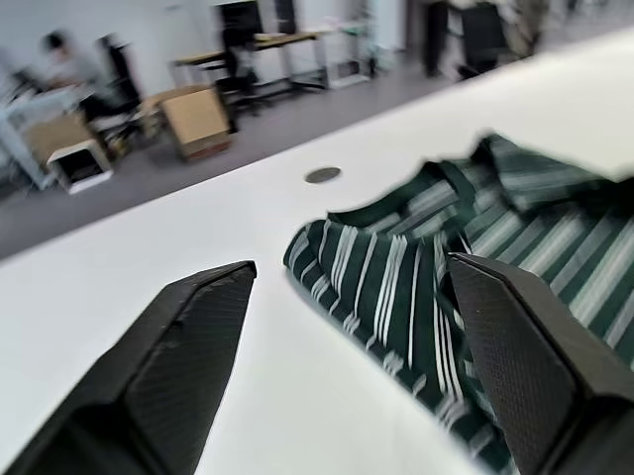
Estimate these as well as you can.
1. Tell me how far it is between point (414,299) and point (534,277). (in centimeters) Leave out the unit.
15.7
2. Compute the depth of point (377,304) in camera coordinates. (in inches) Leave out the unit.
9.0
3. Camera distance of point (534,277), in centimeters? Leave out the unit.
7.4
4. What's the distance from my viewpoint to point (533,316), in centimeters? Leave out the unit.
6.2
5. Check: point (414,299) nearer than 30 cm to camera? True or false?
True.
